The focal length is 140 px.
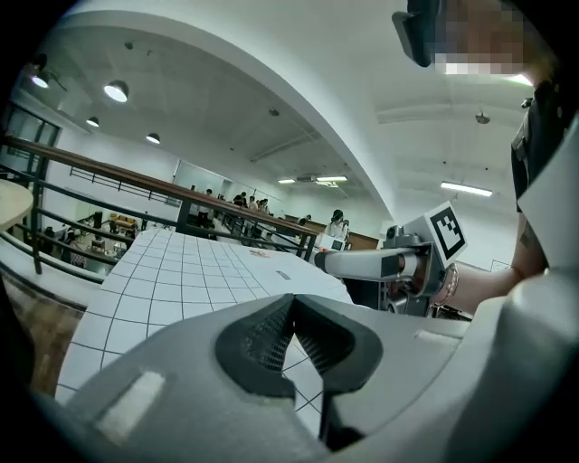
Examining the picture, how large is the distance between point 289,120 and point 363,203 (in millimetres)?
3582

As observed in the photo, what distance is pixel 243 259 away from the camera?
64.1 cm

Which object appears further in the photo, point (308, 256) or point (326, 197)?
point (326, 197)

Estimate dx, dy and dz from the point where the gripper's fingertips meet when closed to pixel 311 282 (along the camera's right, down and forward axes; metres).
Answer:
(0.091, 0.213, 0.528)

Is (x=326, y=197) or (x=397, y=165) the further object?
(x=326, y=197)

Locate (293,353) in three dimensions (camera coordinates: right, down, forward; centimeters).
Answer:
(0.4, 24.9, 21.5)

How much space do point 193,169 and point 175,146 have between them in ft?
3.803

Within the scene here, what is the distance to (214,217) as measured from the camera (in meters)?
4.925

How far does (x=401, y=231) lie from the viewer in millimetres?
173

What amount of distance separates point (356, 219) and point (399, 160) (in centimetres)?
232.1

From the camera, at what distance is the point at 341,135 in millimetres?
1379

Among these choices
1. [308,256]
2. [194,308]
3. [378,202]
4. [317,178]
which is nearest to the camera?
[194,308]

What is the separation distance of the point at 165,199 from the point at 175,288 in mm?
6910

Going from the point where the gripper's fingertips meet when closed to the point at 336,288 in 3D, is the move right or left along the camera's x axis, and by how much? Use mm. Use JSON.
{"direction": "right", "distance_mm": 231}

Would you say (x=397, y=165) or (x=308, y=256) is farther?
(x=397, y=165)

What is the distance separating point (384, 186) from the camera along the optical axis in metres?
2.638

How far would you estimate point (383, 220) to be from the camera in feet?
12.897

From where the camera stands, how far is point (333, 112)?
4.095 ft

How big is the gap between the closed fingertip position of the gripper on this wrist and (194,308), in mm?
276

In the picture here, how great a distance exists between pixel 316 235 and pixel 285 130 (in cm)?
335.1

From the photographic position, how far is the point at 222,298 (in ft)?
1.006

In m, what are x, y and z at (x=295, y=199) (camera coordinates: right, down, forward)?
(0.176, -1.304, 6.052)

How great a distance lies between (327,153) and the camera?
3.637m

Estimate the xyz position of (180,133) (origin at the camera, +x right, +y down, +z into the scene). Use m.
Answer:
(-4.075, -3.497, 3.575)

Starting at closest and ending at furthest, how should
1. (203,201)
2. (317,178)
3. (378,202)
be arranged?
(203,201), (378,202), (317,178)

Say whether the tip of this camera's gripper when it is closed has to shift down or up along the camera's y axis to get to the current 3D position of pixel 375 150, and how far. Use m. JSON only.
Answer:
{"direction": "up", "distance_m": 1.528}

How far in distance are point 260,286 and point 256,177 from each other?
559.3 cm
